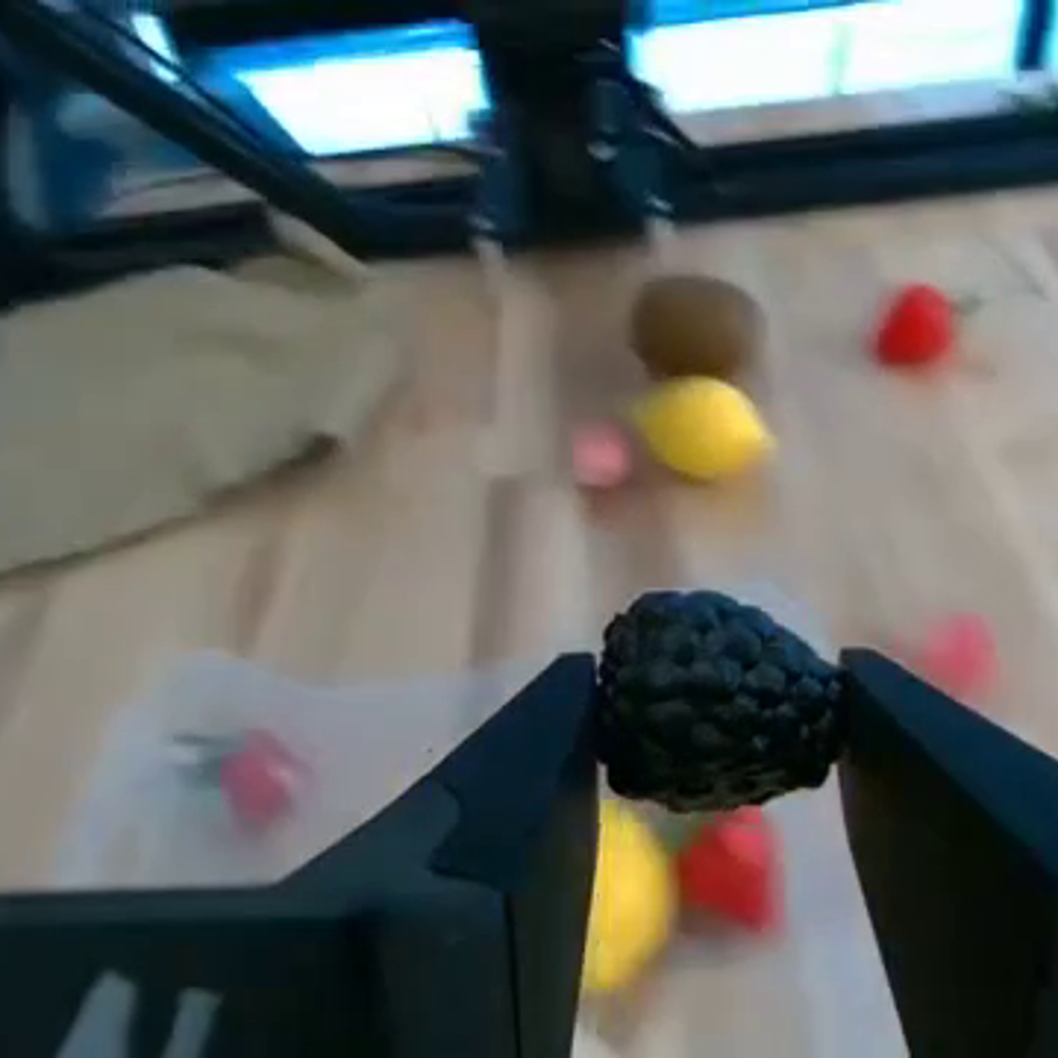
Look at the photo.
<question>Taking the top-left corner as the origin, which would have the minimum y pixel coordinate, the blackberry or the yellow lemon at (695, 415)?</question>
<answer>the yellow lemon</answer>
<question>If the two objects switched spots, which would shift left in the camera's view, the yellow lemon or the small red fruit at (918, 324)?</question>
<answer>the small red fruit</answer>
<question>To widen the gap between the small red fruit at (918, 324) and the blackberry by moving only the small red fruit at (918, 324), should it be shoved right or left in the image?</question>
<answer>right</answer>
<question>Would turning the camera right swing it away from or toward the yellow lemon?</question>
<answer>toward</answer>
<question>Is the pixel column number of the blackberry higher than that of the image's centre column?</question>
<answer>yes</answer>
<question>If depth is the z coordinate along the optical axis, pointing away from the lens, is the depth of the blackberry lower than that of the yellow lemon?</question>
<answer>yes</answer>
